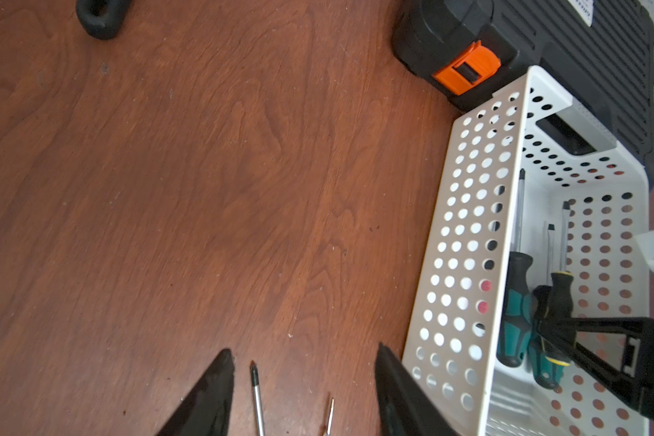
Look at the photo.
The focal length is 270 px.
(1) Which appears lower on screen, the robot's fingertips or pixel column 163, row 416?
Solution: Pixel column 163, row 416.
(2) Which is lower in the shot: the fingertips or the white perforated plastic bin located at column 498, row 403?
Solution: The white perforated plastic bin located at column 498, row 403.
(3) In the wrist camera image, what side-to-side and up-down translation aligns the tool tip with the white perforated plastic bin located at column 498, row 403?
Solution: Right by 20.3 cm, then down by 20.9 cm.
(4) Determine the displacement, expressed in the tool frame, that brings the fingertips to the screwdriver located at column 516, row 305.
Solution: Right by 21.7 cm, then down by 11.8 cm, then forward by 13.6 cm.
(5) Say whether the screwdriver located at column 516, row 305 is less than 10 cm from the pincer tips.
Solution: Nope.
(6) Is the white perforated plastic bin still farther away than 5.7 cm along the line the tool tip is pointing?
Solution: Yep.
